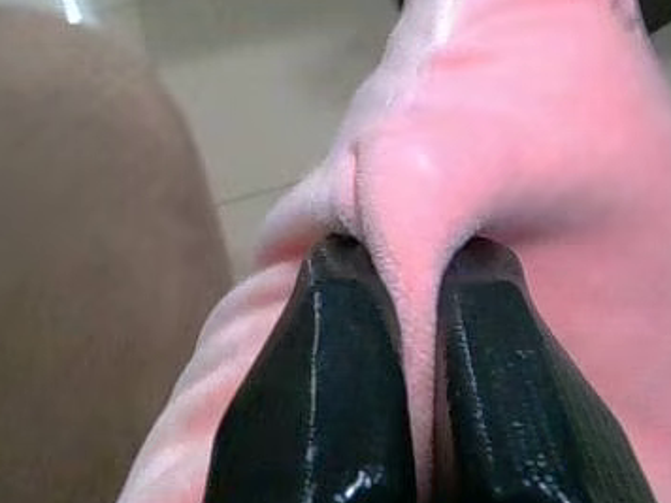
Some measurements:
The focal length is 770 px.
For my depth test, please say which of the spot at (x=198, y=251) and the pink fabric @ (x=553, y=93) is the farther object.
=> the spot at (x=198, y=251)
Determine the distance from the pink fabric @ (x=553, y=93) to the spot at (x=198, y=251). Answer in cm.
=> approx. 48.8 cm
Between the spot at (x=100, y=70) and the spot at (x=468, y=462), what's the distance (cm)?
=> approx. 69.6 cm
